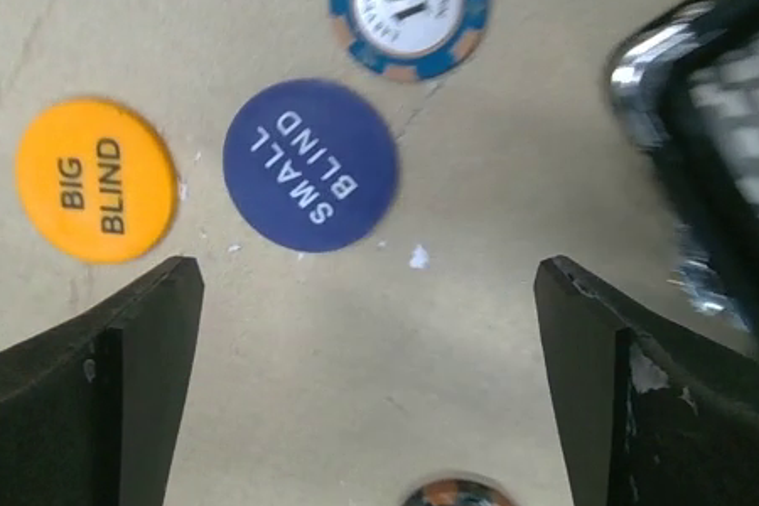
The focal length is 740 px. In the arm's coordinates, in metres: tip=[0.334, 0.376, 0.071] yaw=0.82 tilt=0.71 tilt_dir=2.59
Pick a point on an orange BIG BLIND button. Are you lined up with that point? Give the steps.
Orange BIG BLIND button: pixel (96, 184)
Going straight down, the gripper lands at: (402, 213)
Gap right in the picture ~ -0.088 m
Gap up in the picture ~ 0.006 m
Picture right, in the arm's axes = (cos(yaw), sin(yaw)) = (cos(0.82), sin(0.82)) = (0.682, 0.731)
Picture up, in the arm's axes = (-sin(yaw), cos(yaw)) = (-0.731, 0.682)
Move = gap right * picture right + gap up * picture up = -0.088 * (0.682, 0.731) + 0.006 * (-0.731, 0.682) = (-0.064, -0.060) m
New position = tip + move = (0.334, 0.376) + (-0.064, -0.060) = (0.270, 0.316) m
Length of the move = sqrt((-0.064)**2 + (-0.060)**2) = 0.088 m
Lined up (within 0.02 m)? 0.088 >= 0.02, so no
